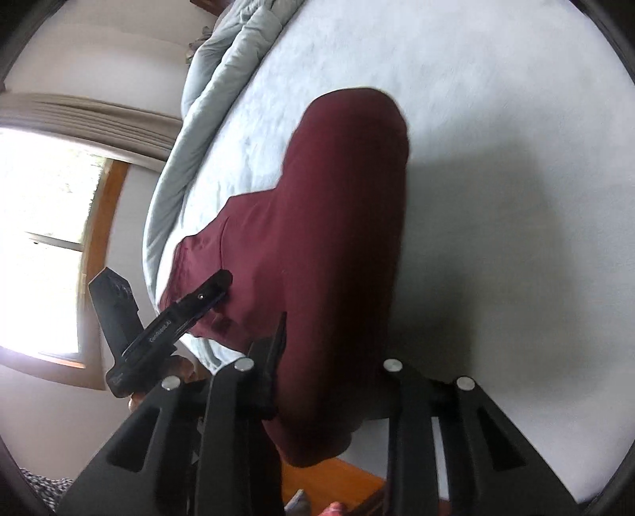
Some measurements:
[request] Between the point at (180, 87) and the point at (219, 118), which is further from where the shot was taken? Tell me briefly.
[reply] The point at (180, 87) is further.
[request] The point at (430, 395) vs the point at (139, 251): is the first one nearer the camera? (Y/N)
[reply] Y
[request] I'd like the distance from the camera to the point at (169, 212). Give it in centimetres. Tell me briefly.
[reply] The point at (169, 212) sits about 73.2cm away.
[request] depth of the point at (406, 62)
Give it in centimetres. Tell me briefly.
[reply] Looks like 18.7cm.
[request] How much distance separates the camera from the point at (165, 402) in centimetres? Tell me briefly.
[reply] Depth: 5.6cm.
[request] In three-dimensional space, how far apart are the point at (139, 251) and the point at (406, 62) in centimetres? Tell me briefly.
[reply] My estimate is 155.5cm.
